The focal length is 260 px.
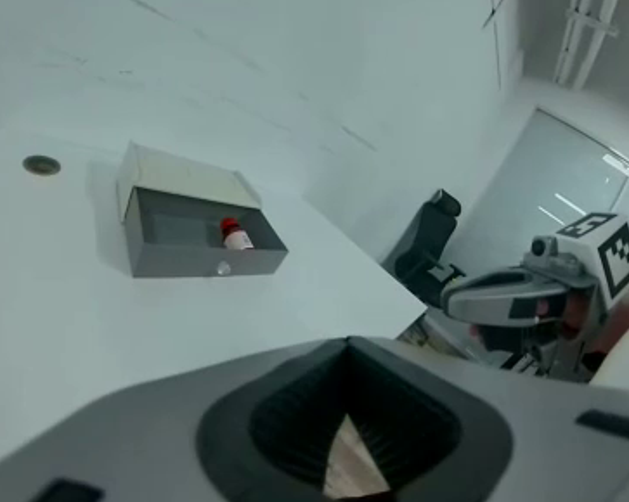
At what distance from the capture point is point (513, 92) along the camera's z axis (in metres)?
1.77

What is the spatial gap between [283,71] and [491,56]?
1537mm

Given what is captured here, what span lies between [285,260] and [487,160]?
2366mm

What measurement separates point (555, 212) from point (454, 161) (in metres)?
1.06

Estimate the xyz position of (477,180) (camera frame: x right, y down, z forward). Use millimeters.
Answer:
(1497, -620, 2062)

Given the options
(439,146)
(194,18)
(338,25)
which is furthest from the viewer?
(439,146)

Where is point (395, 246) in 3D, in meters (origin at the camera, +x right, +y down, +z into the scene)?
(0.667, -0.027, 2.080)

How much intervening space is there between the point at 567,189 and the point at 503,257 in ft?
2.79

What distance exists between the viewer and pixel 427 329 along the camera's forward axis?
2.33 m

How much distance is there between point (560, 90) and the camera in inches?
59.50

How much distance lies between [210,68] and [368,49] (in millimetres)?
501

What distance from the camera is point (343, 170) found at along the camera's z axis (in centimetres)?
100.1

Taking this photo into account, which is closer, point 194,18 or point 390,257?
point 194,18

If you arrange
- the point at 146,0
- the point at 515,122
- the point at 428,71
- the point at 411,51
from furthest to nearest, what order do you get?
1. the point at 515,122
2. the point at 428,71
3. the point at 411,51
4. the point at 146,0

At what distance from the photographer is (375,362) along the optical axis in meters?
0.10

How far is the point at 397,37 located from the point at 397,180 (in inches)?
30.91

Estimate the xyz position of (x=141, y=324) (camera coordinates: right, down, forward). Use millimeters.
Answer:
(-182, 81, 253)

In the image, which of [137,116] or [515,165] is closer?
[137,116]

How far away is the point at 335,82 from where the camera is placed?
681mm

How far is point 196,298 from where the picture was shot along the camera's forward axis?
32.5 cm

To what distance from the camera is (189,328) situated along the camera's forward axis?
0.29 m

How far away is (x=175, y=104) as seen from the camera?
1.546 feet
